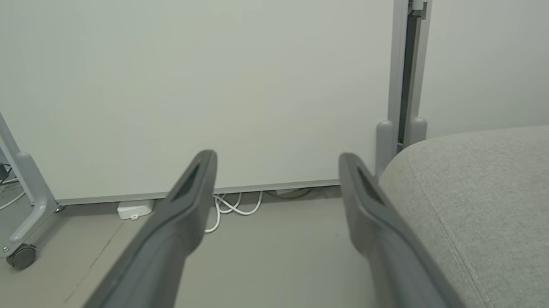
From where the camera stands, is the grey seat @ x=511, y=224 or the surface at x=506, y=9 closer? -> The grey seat @ x=511, y=224
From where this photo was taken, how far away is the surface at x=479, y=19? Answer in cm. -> 62.1 centimeters
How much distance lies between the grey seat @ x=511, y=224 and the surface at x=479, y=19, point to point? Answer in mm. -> 534 millimeters
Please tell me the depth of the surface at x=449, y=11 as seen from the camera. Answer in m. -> 0.617 meters
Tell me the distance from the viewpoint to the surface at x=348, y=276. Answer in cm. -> 67.1 centimeters
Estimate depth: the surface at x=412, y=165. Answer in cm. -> 42.1 centimeters
